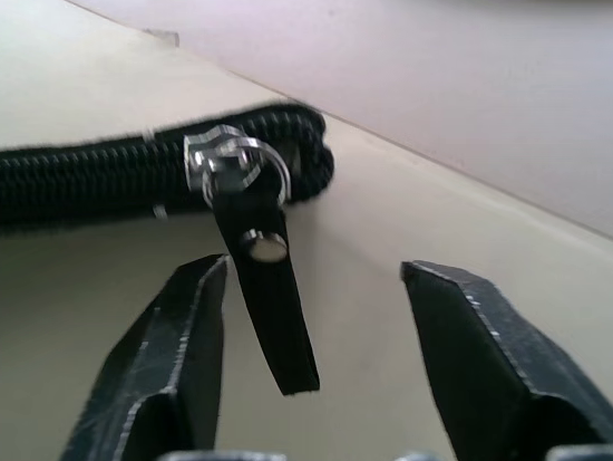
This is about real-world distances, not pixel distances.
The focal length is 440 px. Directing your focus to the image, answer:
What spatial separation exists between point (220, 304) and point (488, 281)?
0.166ft

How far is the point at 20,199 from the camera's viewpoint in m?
0.125

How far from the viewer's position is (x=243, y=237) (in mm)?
93

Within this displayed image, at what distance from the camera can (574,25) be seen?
0.221 m

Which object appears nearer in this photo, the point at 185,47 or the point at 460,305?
the point at 460,305

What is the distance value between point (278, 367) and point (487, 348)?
49mm

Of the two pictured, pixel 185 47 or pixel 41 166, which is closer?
pixel 41 166

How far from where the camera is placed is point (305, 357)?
0.328 feet

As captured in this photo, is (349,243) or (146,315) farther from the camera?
(349,243)

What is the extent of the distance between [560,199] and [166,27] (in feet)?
0.756

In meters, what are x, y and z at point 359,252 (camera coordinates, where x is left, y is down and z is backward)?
(-0.018, 0.007, -0.151)

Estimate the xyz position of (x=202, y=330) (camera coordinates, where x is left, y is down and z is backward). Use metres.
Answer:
(0.017, 0.016, -0.071)

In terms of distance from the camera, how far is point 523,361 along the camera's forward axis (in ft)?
0.207

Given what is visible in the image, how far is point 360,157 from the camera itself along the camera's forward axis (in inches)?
7.20

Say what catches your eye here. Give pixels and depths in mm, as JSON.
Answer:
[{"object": "black zipper pull strap", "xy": [268, 306], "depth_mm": 95}]

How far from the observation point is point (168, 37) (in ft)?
0.830

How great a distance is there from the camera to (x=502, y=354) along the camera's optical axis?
0.064 meters
